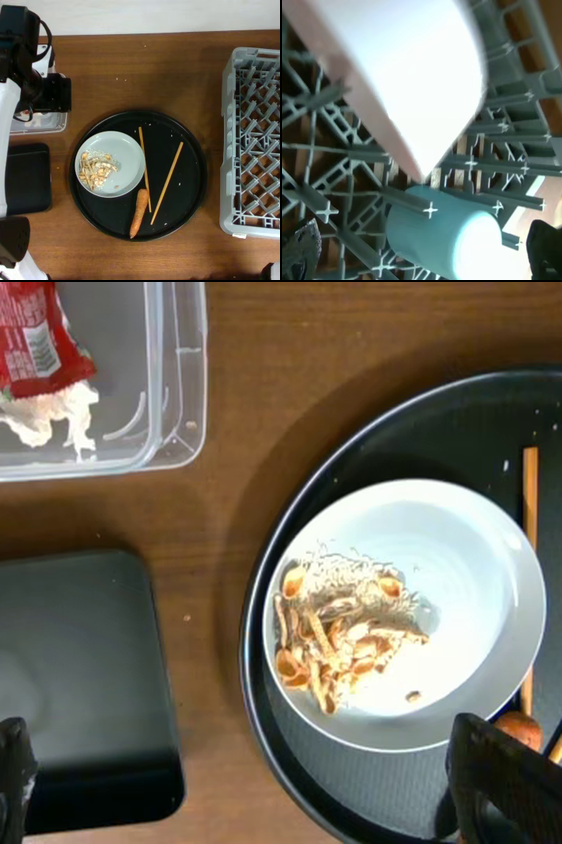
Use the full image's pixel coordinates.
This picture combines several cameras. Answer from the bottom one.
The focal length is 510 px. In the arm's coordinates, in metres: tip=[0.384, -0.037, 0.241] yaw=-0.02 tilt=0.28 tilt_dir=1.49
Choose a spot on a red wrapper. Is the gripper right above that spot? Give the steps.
Red wrapper: at (27, 346)
Spot straight below the gripper: (237, 551)
Offset right in the image ~ -0.116 m
Offset up in the image ~ 0.120 m
Image right, in the arm's axes = (cos(yaw), sin(yaw)) = (cos(-0.02), sin(-0.02)) = (1.000, -0.020)
Image up, in the arm's axes = (-sin(yaw), cos(yaw)) = (0.020, 1.000)
Move = offset right * image right + offset up * image up = -0.116 * (1.000, -0.020) + 0.120 * (0.020, 1.000) = (-0.114, 0.122) m
Target = tip + move = (0.384, -0.037) + (-0.114, 0.122) = (0.270, 0.085) m
Length of the move = sqrt((-0.114)**2 + 0.122**2) = 0.167 m
Lined up (within 0.02 m)? 0.167 >= 0.02, so no
